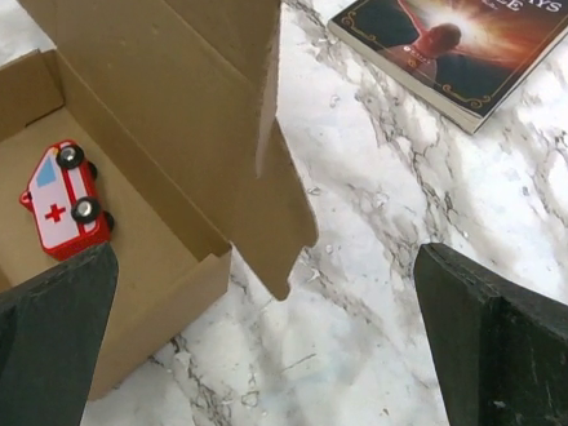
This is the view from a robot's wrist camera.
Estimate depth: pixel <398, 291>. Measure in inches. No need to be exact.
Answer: Maybe 12 inches.
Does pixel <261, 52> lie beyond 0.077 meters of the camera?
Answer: yes
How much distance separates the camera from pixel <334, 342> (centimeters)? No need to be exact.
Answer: 30 centimeters, roughly.
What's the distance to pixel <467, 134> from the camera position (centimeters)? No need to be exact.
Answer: Roughly 38 centimeters.
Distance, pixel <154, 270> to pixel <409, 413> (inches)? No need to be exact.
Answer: roughly 7 inches
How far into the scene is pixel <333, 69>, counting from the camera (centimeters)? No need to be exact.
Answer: The depth is 39 centimeters.
